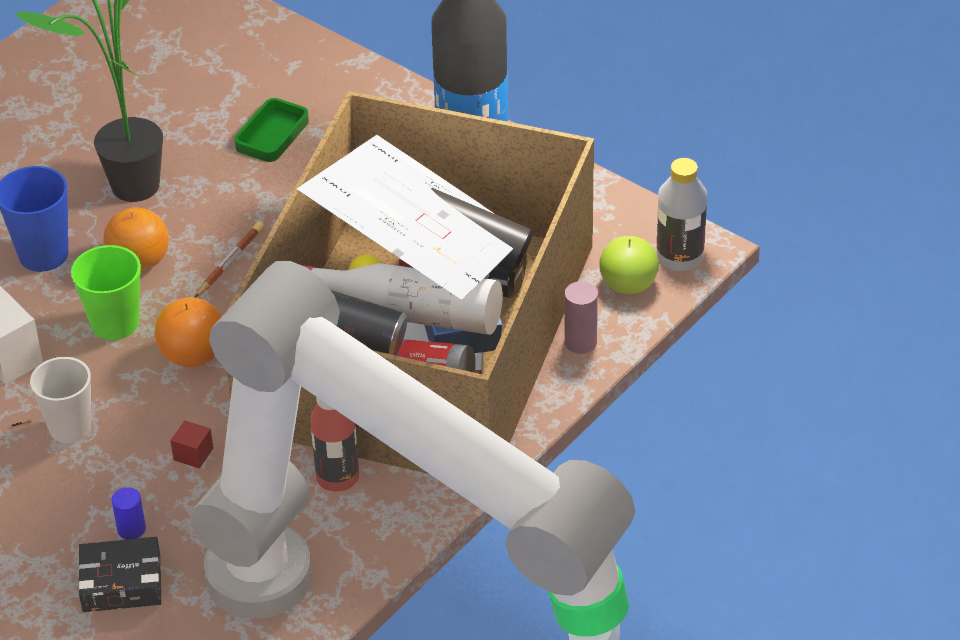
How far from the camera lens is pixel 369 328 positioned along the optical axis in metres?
2.74

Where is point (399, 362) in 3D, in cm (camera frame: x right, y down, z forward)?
(-8.5, 4.5, 267.8)

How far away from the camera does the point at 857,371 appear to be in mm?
4127

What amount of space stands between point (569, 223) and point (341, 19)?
200.5 centimetres

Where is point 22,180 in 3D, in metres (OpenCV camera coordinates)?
(-0.541, -0.165, 3.011)

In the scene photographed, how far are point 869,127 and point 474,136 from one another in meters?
1.74

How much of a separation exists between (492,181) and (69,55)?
65.5cm

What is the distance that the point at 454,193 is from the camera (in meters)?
2.94

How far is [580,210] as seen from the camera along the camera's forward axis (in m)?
2.93

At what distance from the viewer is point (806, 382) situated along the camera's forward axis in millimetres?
4112

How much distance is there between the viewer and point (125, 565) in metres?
2.67

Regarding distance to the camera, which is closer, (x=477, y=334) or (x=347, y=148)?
(x=477, y=334)

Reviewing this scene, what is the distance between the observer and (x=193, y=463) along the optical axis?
2800mm

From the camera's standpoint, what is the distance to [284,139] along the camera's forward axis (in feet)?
10.39

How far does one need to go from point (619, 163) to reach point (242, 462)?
6.882 feet

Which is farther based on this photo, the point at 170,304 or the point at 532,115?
the point at 532,115

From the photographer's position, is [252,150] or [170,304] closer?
[170,304]
